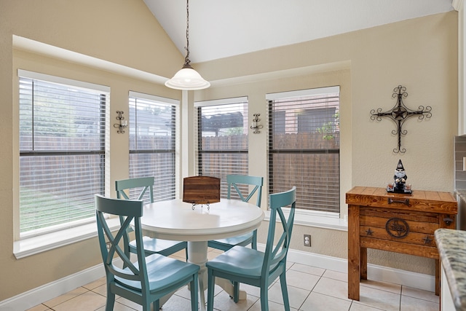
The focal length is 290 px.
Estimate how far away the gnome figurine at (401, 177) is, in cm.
239.5
